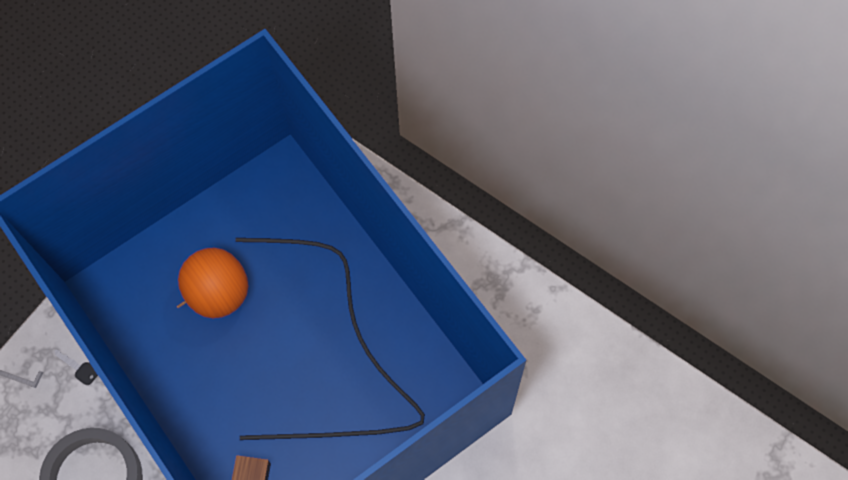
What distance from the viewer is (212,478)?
3.936ft

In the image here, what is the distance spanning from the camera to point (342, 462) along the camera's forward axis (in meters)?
1.204

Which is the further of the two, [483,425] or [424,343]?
[424,343]

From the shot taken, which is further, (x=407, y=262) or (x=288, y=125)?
(x=288, y=125)

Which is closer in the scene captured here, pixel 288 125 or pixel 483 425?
pixel 483 425

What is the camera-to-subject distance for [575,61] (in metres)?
1.466

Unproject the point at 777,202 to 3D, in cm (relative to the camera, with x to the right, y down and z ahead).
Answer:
(42.3, -4.5, 143.4)

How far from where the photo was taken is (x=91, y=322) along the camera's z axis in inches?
49.52

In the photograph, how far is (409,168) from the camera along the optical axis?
2.035 m

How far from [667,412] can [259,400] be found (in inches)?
16.41

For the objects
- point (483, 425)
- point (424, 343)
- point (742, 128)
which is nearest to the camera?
point (483, 425)

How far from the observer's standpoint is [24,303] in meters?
1.959

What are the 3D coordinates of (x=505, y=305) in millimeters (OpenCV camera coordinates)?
(86, 69, 1262)

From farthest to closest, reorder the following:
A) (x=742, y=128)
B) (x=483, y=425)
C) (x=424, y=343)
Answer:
1. (x=742, y=128)
2. (x=424, y=343)
3. (x=483, y=425)

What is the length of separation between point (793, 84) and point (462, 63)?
561 mm

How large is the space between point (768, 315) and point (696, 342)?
0.747 feet

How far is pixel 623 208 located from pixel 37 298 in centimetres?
96.1

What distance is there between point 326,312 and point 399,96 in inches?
28.69

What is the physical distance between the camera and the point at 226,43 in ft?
6.965

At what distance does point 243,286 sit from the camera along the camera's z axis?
121.9cm

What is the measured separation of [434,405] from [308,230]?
23.5cm

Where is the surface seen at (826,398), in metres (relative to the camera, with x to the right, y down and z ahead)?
(0.611, 0.241, 1.819)

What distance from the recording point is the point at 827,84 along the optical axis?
3.888 ft
